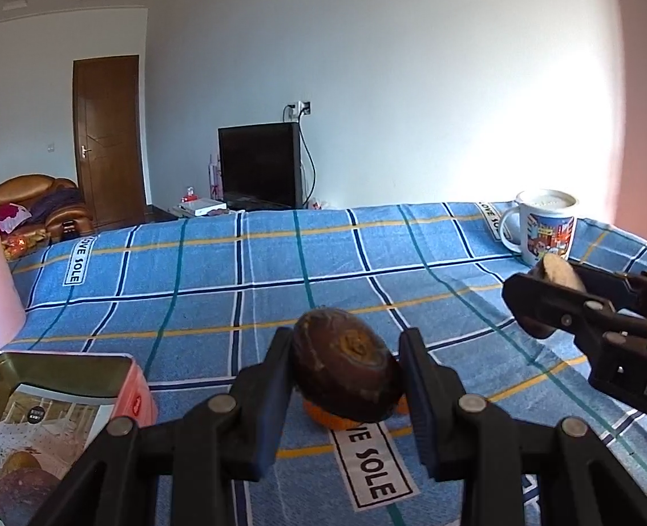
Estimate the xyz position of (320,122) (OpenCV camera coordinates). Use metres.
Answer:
(-0.023, -0.708, 1.672)

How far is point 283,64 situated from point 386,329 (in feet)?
6.15

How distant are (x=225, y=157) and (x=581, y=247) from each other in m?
2.05

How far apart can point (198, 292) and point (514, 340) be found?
334 millimetres

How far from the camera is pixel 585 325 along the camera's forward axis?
101mm

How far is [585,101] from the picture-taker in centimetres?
79.8

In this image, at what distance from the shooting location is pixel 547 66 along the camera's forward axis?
33.44 inches

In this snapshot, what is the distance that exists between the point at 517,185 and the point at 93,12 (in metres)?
4.68

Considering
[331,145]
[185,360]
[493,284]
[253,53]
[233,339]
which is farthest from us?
[253,53]

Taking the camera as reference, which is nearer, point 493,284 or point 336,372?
point 336,372

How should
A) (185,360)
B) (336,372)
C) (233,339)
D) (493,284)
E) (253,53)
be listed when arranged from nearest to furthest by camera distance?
(336,372), (185,360), (233,339), (493,284), (253,53)

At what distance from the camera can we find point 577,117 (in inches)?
33.14

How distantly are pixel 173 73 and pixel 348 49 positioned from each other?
2322 millimetres

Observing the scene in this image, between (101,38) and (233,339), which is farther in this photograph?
(101,38)

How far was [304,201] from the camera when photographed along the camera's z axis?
1851 mm

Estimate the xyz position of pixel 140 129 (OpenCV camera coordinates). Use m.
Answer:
(-2.339, -1.650, 3.743)

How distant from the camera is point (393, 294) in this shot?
37.5 centimetres

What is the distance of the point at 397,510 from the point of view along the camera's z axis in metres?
0.15

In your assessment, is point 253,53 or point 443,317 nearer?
point 443,317

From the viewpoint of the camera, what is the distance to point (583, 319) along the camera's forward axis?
103 mm

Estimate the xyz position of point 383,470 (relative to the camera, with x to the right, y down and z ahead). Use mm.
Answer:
(33, 121, 174)

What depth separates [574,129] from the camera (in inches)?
33.95

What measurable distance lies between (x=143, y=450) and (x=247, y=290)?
32.6 cm
